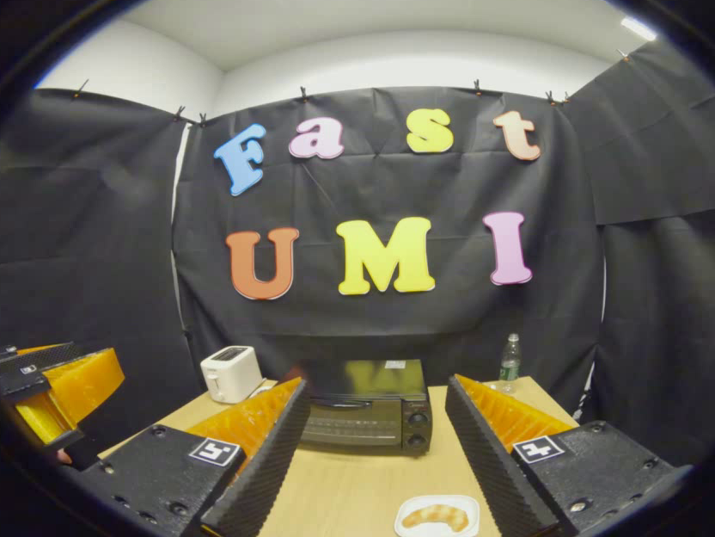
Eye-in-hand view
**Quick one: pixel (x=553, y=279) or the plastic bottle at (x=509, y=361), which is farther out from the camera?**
pixel (x=553, y=279)

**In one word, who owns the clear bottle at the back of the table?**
Unknown

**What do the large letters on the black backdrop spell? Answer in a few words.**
Fast UMI

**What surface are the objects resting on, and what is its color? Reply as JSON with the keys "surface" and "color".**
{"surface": "table", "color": "light tan"}

